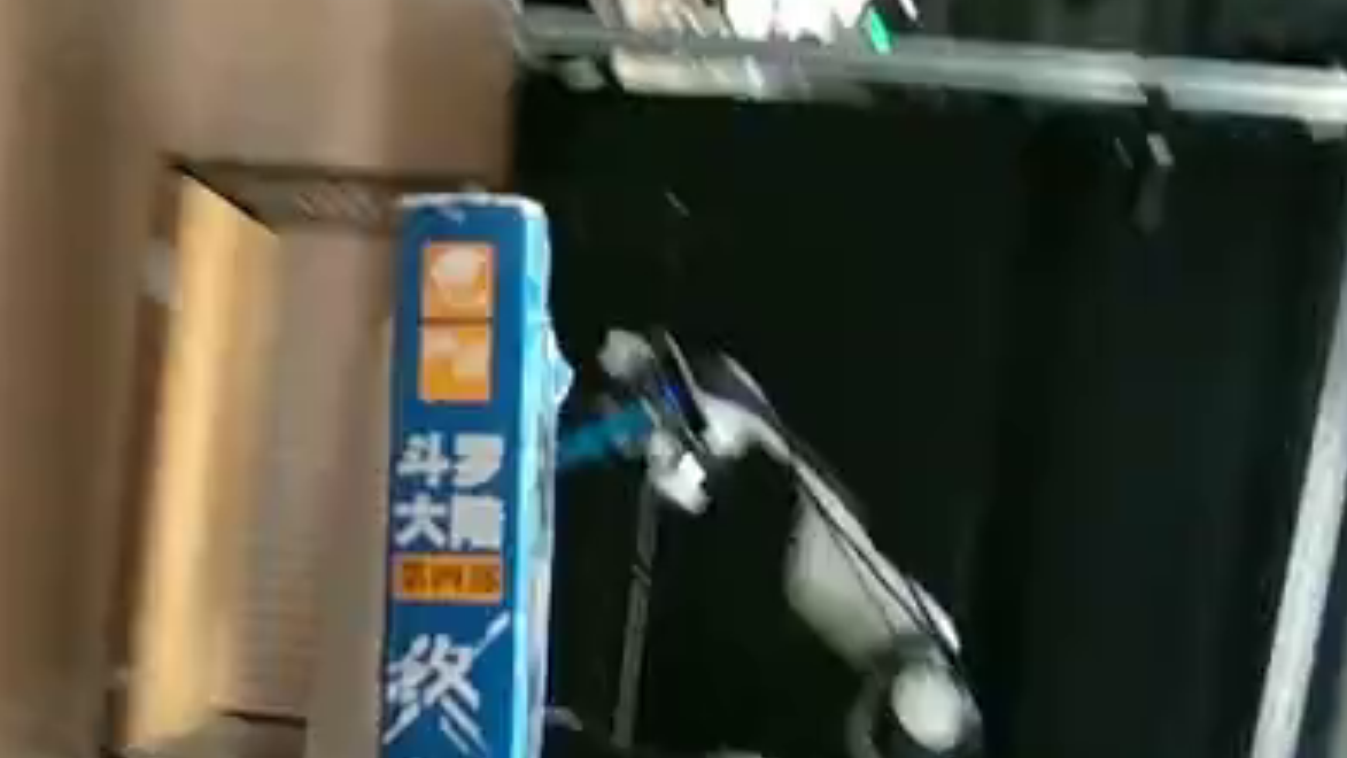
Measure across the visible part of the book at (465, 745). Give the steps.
Real size ≈ 1.6 cm
Edge pixels: (379, 742), (537, 748)
Size in the image = √((537 - 379)² + (748 - 742)²) = 158 px
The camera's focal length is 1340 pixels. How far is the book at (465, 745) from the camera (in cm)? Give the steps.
Distance = focal length · real size / size in the image = 1340 · 1.6 / 158 = 13.6 cm
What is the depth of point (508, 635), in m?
0.135
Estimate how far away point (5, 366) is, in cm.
51.2
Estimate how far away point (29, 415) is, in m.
0.535
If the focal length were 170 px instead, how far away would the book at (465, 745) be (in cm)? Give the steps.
Distance = focal length · real size / size in the image = 170 · 1.6 / 158 = 1.7 cm
